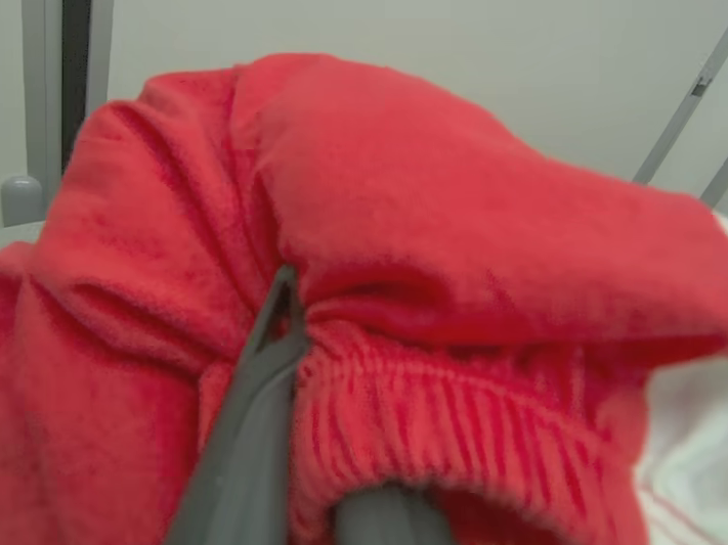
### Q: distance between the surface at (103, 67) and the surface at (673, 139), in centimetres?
Approx. 110.3 centimetres.

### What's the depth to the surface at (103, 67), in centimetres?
Approx. 45.3 centimetres.

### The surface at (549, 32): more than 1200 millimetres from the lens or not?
No.

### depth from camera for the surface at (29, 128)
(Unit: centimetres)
Approx. 45.0 centimetres.

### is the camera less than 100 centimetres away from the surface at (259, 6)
Yes.

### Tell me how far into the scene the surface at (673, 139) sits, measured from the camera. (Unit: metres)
Approx. 1.089 metres.

